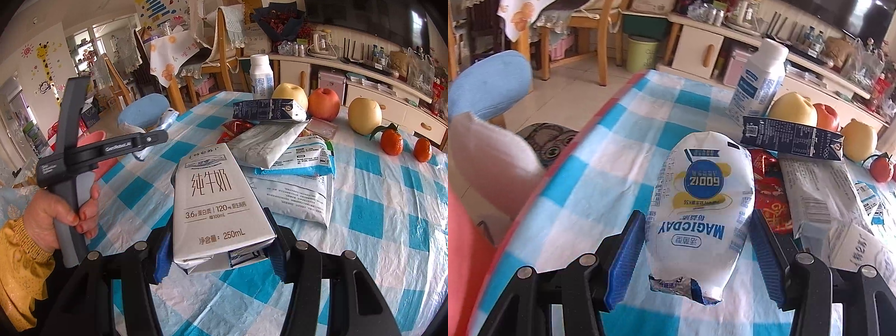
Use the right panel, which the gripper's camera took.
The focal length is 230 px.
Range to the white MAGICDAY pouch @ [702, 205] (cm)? 11.0 cm
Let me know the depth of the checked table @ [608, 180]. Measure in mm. 201 mm
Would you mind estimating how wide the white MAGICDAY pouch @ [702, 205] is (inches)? 2.1 in
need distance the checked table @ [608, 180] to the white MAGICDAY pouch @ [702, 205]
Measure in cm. 12.5 cm
